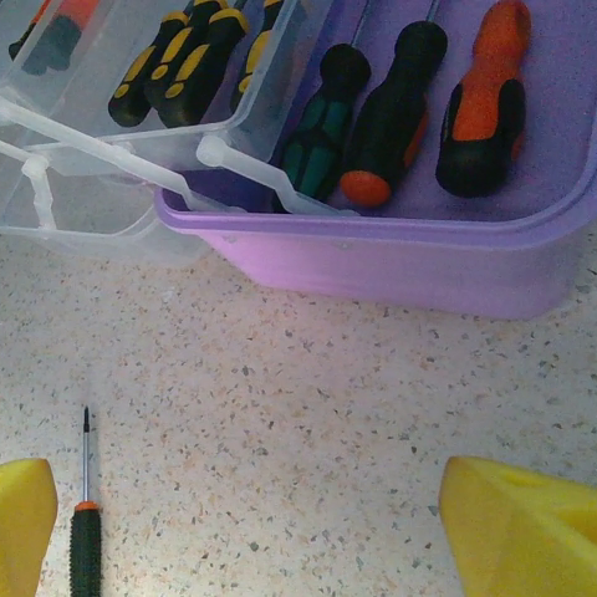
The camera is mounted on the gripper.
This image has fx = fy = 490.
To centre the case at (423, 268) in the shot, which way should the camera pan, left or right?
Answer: right
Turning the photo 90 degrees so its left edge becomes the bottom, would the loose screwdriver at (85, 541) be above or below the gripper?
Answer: below
